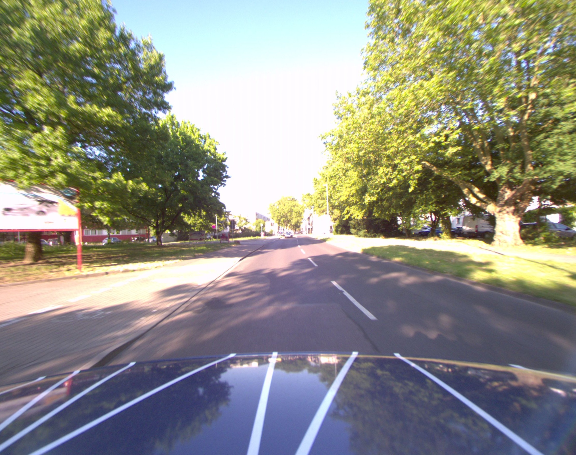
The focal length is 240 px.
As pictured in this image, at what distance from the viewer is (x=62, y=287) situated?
277 inches

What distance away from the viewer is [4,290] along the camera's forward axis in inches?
255

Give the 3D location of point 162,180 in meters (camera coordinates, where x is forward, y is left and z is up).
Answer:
(12.96, 7.09, 2.61)

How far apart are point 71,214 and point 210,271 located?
214 inches

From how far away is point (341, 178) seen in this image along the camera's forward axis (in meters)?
38.4

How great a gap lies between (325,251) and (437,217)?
20870mm

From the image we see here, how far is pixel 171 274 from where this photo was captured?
926 cm

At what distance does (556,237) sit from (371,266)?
1582 cm

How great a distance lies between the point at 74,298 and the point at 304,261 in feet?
28.0

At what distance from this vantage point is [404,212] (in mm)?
29245

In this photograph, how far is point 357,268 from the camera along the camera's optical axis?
9.70 meters

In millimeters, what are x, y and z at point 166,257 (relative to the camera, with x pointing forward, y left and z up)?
(13496, 7171, -1761)

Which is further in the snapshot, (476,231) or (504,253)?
(476,231)

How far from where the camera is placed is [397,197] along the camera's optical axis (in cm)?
2679

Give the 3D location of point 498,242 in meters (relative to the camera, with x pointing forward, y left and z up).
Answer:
(17.21, -14.49, -1.11)

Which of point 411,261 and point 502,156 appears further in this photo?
point 502,156

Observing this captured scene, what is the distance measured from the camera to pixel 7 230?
6.98 metres

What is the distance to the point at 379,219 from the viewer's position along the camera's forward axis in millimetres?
33799

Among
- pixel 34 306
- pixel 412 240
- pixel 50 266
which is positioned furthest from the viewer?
pixel 412 240

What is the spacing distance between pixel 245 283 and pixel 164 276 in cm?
355

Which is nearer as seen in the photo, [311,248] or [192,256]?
[192,256]

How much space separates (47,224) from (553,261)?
18465mm

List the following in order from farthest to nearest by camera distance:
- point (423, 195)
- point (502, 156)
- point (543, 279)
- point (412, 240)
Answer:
1. point (412, 240)
2. point (423, 195)
3. point (502, 156)
4. point (543, 279)
